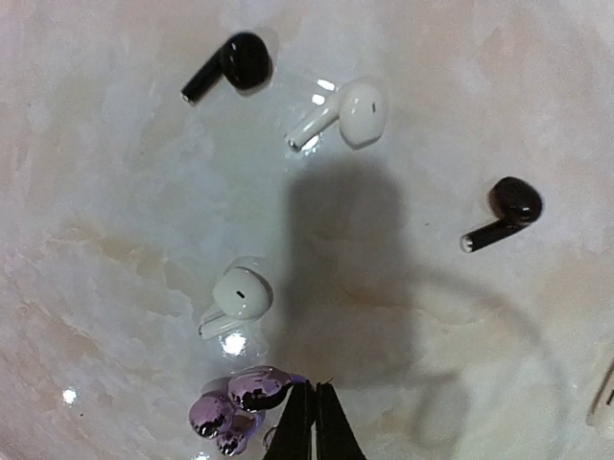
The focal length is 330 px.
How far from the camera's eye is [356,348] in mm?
110

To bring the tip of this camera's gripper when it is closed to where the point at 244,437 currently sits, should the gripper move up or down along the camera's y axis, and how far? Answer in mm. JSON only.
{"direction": "down", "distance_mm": 26}

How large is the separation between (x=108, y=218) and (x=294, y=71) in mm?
85

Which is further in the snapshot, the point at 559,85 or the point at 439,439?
the point at 439,439

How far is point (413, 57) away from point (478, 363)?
0.116 metres

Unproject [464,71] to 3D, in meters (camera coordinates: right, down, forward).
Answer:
(0.054, -0.054, 0.095)

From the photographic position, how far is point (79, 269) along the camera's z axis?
0.111 metres

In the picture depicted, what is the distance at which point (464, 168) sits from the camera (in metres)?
0.099

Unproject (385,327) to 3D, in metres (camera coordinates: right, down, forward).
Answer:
(0.027, 0.034, 0.108)

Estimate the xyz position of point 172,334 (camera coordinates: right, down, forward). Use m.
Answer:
(-0.052, 0.040, 0.113)

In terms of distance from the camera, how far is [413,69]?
0.096 m

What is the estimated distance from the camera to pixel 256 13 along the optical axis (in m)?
0.095

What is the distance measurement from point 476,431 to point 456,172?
0.114 m

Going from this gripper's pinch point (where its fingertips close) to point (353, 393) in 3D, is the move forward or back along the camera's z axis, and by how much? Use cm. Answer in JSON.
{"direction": "forward", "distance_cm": 1.9}

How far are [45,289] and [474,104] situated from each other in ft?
0.624

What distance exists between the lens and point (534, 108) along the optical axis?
3.73 inches

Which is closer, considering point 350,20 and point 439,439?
point 350,20

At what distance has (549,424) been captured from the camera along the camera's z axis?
113mm

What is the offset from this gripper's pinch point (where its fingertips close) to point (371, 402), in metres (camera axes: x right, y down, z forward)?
(0.023, 0.014, 0.020)

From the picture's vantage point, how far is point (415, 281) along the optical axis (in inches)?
4.15

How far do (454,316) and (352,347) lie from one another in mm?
38

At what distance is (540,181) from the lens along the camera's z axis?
0.098 meters

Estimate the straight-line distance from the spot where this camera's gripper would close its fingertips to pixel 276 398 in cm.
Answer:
1.3

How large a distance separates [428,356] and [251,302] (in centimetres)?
6.7
